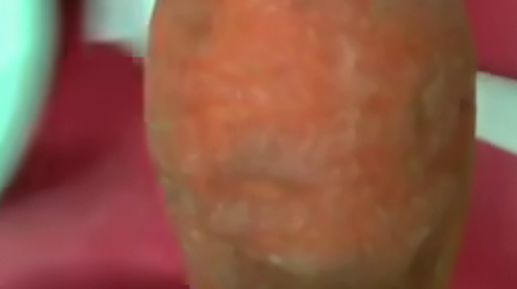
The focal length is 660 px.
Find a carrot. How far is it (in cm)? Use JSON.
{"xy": [312, 64], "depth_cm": 6.2}
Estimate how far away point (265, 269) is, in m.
0.067
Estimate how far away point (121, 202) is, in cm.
17.0
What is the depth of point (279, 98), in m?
0.062
